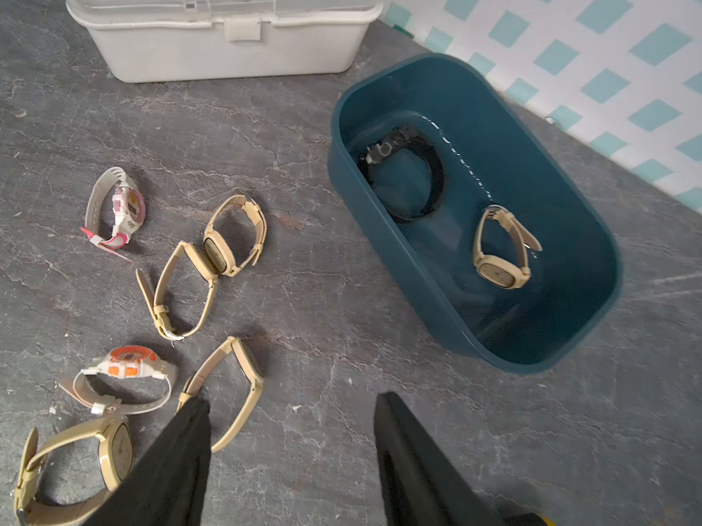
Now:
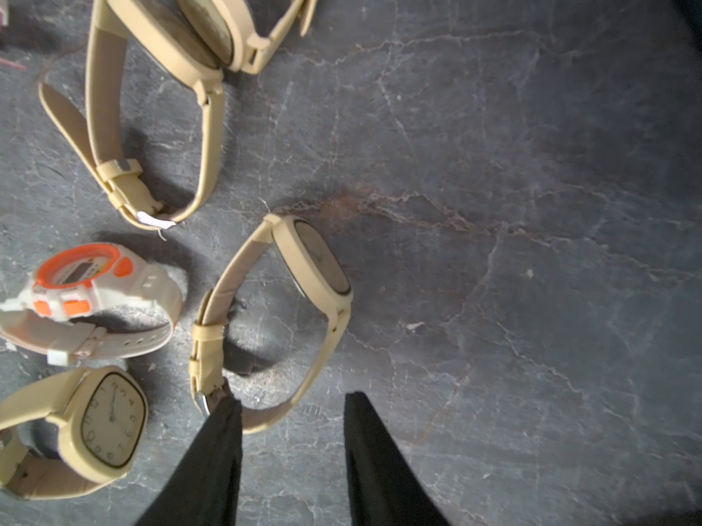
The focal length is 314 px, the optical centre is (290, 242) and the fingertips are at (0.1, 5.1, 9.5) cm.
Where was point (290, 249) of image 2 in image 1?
[239, 352]
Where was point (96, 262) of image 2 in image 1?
[138, 354]
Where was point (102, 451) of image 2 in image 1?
[115, 467]
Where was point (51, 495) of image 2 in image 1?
[48, 525]
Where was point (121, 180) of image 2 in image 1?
[162, 314]
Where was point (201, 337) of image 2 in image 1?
[184, 399]
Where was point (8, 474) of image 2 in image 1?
[26, 501]
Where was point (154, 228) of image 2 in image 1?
[172, 339]
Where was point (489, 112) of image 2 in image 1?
[328, 303]
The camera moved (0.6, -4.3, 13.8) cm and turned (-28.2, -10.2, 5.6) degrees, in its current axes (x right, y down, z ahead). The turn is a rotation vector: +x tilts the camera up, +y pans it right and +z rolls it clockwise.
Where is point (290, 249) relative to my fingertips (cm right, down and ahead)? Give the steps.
In image 1: (239, 352)
Lens distortion: small, but non-square pixels can throw off triangulation
Depth by eye ≈ 9.3 cm
Right of the camera = (x - centre x) * depth / focal length = (290 - 290) * 9.3 / 314 = 0.0 cm
Down from the camera = (y - centre y) * depth / focal length = (249 - 242) * 9.3 / 314 = 0.2 cm
Offset = (right, down, depth) - fingertips = (0.0, 0.2, 9.3) - (0.1, 5.1, 9.5) = (-0.1, -4.9, -0.2) cm
Would closing now pinch that exact spot? no
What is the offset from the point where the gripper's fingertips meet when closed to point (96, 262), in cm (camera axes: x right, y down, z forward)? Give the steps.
In image 1: (138, 354)
Lens distortion: small
Without the rotation = (138, 354) rotated by (28.2, 10.2, -5.6) degrees = (212, 203)
Disparity in x = 212 - 96 = 116 px
Pixels from centre = 212 - 290 = -78 px
Depth = (focal length * move right - pixels from centre * move ahead) / disparity = (314 * 0.6 - (-78) * 13.8) / 116 = (188.4 - (-1076.4)) / 116 = 1264.8 / 116 = 10.9 cm
Right of the camera = (x - centre x) * depth / focal length = (96 - 290) * 10.9 / 314 = -6.7 cm
Down from the camera = (y - centre y) * depth / focal length = (262 - 242) * 10.9 / 314 = 0.7 cm
Offset = (right, down, depth) - fingertips = (-6.7, 0.7, 10.9) - (0.1, 5.1, 9.5) = (-6.8, -4.4, 1.4) cm
Would closing now pinch that exact spot? no
